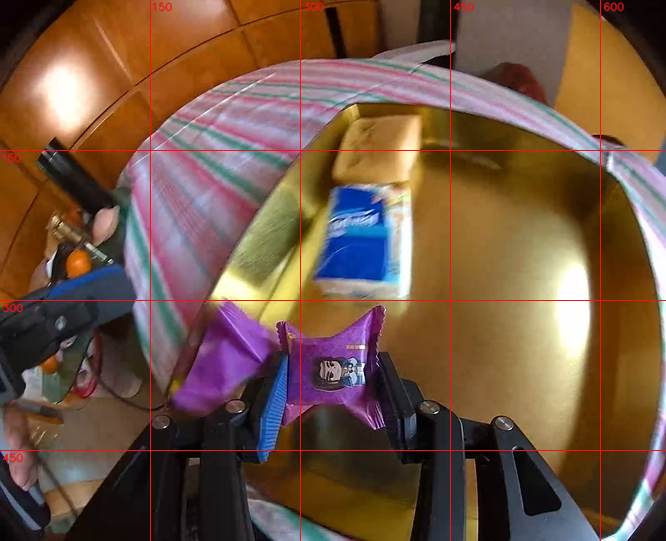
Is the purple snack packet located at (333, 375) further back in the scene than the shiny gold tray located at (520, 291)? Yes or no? No.
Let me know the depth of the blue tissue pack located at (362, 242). Approx. 148 millimetres.
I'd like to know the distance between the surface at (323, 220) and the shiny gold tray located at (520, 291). Approx. 158 millimetres.
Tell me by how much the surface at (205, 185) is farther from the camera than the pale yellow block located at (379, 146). Approx. 98 millimetres.
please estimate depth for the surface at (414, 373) Approx. 137 millimetres.
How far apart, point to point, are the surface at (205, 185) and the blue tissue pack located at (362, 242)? Approx. 234 millimetres.
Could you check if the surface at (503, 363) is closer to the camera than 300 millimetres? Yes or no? Yes.
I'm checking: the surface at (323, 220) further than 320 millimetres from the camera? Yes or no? No.
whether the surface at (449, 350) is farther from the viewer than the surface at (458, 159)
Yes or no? No.
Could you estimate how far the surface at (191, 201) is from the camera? Approx. 258 millimetres.
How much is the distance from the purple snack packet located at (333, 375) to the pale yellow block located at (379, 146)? Approx. 163 millimetres.
